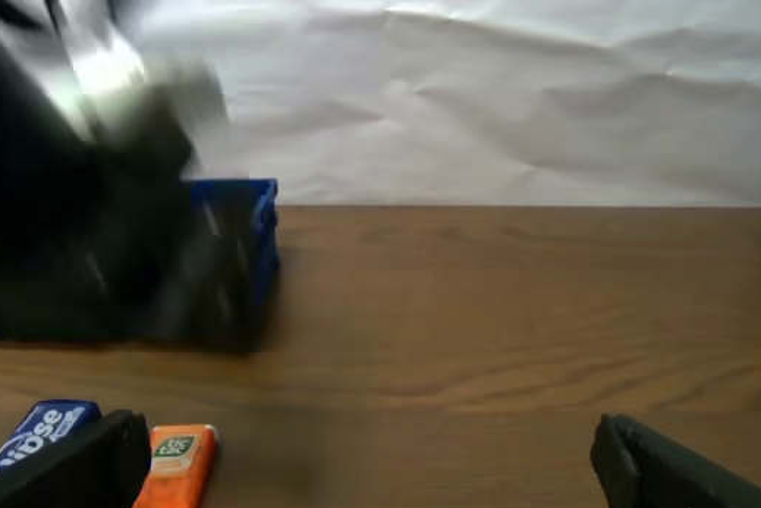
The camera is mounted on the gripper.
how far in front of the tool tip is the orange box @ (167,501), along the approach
Roughly 83mm ahead of the tips.
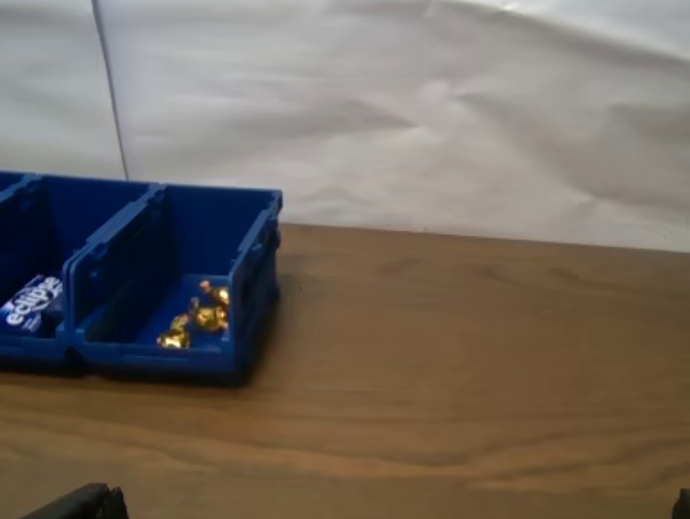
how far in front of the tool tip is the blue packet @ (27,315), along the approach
Roughly 262mm ahead of the tips.
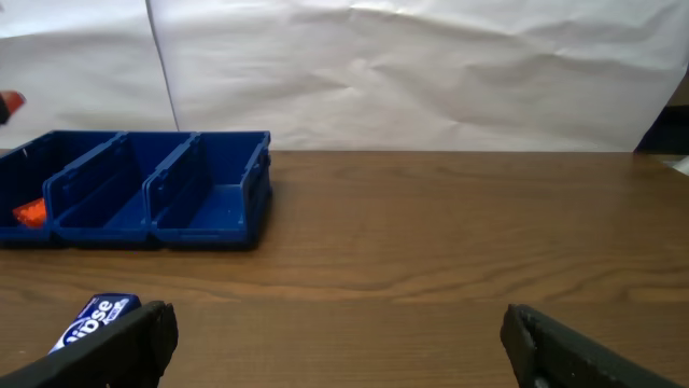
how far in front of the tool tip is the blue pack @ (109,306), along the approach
Roughly 123mm ahead of the tips.
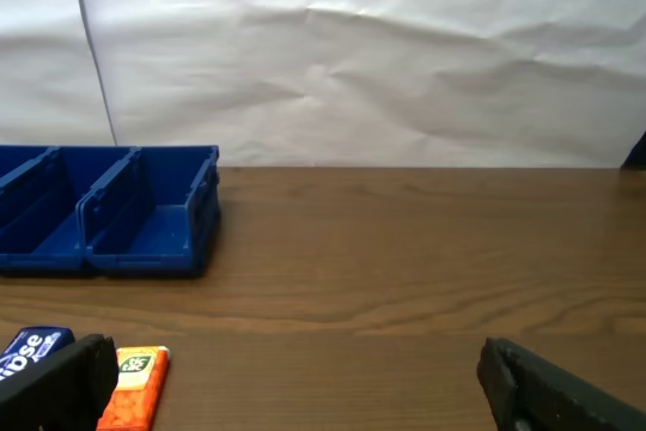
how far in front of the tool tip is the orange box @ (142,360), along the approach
Roughly 118mm ahead of the tips.
